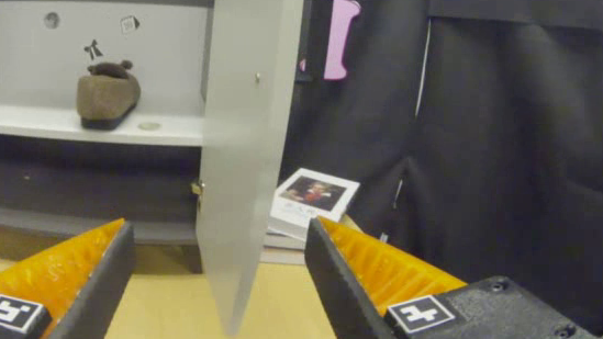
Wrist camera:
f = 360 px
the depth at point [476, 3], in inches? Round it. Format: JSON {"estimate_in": 35}
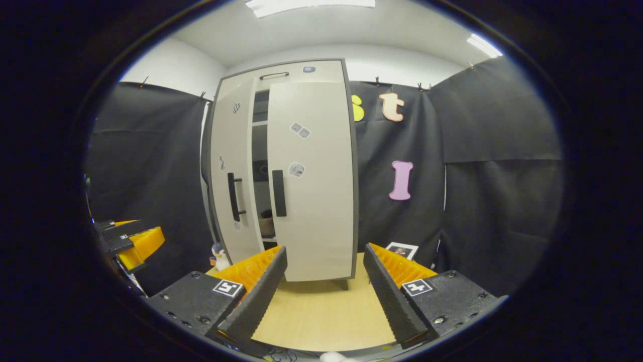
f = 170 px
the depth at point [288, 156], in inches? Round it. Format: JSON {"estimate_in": 17}
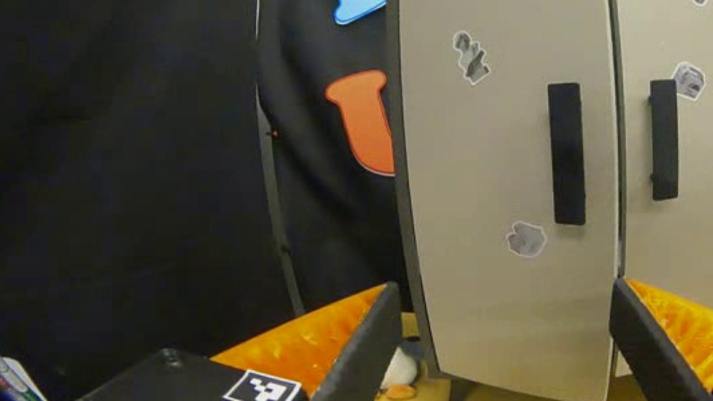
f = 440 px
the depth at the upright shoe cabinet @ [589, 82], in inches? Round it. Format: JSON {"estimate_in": 13}
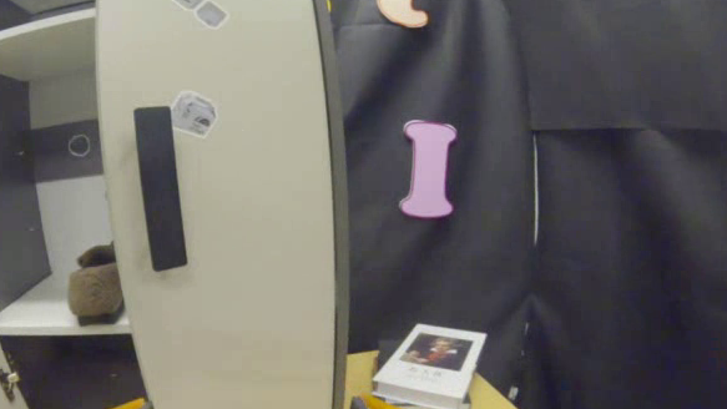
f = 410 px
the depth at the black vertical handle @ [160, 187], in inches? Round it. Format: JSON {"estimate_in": 12}
